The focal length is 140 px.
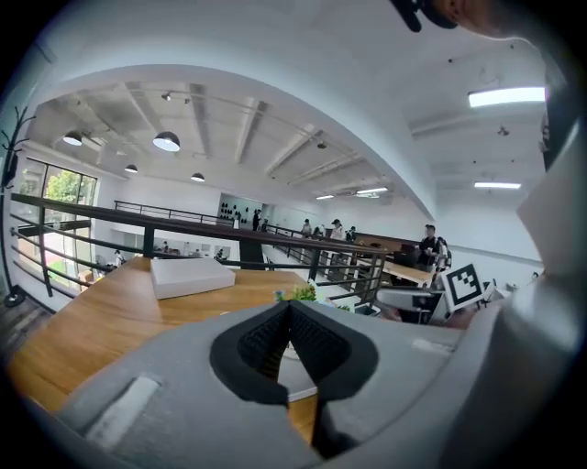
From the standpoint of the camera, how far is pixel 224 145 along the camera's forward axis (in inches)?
180.44

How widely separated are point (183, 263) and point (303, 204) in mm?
7393

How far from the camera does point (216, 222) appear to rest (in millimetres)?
6515

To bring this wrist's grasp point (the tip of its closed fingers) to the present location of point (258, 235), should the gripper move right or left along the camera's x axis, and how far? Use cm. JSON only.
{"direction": "left", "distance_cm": 24.4}

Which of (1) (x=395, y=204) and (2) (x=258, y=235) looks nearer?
(2) (x=258, y=235)

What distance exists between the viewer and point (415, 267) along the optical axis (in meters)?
2.106

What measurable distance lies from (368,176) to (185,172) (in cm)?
788.7

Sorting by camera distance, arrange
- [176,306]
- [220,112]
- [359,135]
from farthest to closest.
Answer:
[220,112] > [359,135] > [176,306]

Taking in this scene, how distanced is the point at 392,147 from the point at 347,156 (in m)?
2.279

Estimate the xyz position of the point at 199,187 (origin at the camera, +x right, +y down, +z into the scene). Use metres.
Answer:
(-4.384, -2.139, 5.810)

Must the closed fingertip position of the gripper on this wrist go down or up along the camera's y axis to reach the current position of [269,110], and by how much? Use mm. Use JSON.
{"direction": "up", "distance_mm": 3020}

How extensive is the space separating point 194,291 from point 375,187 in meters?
6.109

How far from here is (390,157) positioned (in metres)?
1.634

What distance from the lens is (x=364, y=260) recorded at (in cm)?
222.3

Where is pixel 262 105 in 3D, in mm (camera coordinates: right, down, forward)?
(-658, -2992, 2577)

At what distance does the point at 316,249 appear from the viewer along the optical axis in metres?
1.217

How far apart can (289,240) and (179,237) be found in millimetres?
7123

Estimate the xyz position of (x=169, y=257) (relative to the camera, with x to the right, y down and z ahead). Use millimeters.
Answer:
(-787, 171, 721)

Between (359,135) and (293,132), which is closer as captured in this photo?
(359,135)

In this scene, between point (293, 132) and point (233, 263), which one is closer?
point (233, 263)

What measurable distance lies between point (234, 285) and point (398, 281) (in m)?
3.163

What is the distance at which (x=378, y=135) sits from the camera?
1483 millimetres

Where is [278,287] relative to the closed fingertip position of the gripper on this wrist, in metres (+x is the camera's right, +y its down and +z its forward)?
(-0.072, 0.236, 0.578)

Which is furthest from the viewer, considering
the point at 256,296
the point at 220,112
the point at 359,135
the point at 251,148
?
the point at 251,148

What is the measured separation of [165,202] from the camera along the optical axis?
5.114 m

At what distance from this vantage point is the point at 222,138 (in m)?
4.154

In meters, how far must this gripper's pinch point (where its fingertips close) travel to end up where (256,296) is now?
0.515
